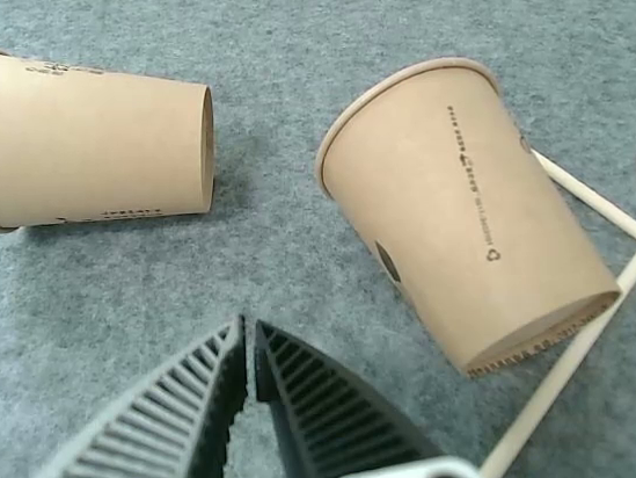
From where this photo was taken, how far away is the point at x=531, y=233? roughly 0.145 meters
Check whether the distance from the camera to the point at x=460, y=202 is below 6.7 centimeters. no
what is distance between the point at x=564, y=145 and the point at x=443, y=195 roughly 0.128 meters
